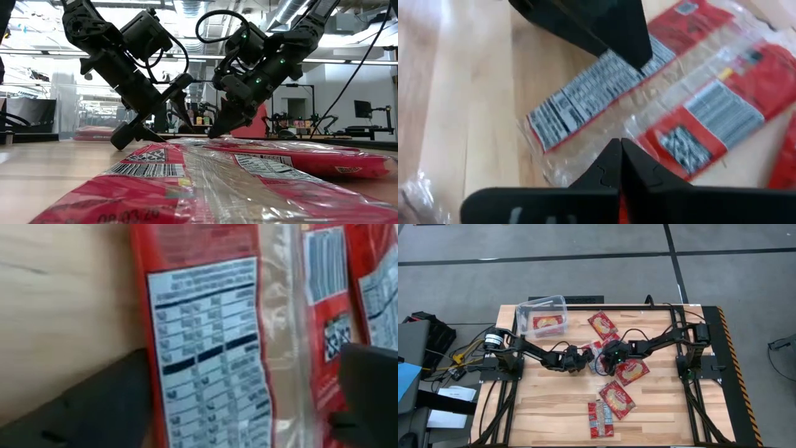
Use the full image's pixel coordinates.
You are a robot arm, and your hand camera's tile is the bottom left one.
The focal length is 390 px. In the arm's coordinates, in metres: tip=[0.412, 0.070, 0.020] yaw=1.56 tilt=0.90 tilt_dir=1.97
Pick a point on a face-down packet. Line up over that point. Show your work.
Face-down packet: pixel (227, 316)
Spot straight below the gripper: (221, 360)
Error right in the image ~ 0.003 m
Error up in the image ~ 0.013 m
Image right, in the arm's axes = (cos(yaw), sin(yaw)) = (cos(1.56), sin(1.56)) = (0.011, 1.000)
Image up, in the arm's axes = (-sin(yaw), cos(yaw)) = (-1.000, 0.011)
Move = error right * image right + error up * image up = 0.003 * (0.011, 1.000) + 0.013 * (-1.000, 0.011) = (-0.013, 0.003) m
Target = tip + move = (0.412, 0.070) + (-0.013, 0.003) = (0.399, 0.073) m
Distance to move = sqrt((-0.013)**2 + 0.003**2) = 0.013 m
Lined up already (within 0.02 m)? 0.013 < 0.02, so yes
